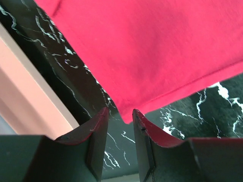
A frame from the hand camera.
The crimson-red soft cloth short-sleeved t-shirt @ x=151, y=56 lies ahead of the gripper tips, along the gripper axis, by 0.059 m.
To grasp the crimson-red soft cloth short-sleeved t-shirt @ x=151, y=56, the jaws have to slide right.
